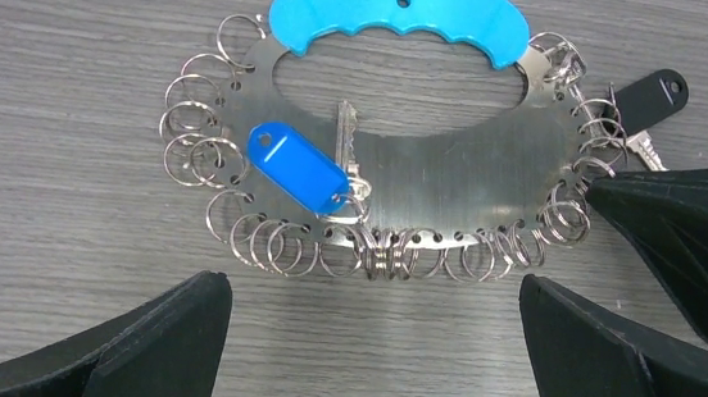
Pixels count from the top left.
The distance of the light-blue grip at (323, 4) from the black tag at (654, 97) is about 160 millimeters.
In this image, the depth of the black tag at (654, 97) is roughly 238 millimeters.
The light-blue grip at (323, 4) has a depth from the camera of 219 millimeters.
